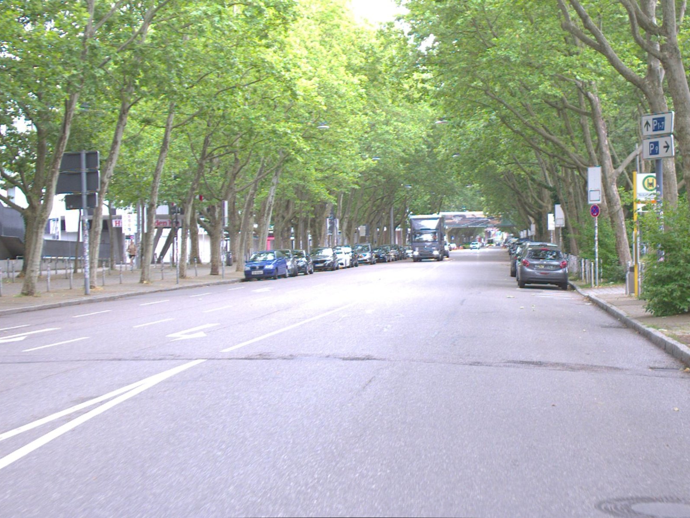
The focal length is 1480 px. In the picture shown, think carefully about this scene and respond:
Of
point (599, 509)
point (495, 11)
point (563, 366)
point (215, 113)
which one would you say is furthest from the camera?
point (215, 113)

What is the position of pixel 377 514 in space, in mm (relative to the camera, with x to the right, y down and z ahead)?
(183, 1410, 8222)

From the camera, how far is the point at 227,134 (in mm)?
65382

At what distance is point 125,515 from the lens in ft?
26.3

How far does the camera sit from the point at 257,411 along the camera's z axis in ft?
42.0

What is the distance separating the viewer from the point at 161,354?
19.7 m

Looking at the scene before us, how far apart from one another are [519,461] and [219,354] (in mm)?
9396

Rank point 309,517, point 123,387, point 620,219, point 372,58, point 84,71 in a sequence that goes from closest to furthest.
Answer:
1. point 309,517
2. point 123,387
3. point 84,71
4. point 620,219
5. point 372,58

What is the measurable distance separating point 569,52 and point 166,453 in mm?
43479

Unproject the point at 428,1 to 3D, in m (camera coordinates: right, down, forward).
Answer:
(2.70, -8.32, 48.17)

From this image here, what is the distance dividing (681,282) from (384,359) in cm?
1225

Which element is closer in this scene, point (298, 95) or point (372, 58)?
point (298, 95)

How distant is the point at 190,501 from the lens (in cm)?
841

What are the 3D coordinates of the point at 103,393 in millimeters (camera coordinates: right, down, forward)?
(-2342, 1291, 14305)

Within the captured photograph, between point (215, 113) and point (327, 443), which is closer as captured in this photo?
point (327, 443)

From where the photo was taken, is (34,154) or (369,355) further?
(34,154)

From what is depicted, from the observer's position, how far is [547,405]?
13929 mm

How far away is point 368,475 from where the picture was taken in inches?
375

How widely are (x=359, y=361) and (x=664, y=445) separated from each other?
7.01 metres

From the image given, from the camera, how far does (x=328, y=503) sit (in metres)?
8.53

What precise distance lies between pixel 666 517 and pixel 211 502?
2611 mm

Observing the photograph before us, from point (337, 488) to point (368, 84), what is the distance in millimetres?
69120

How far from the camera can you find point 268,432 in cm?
1156
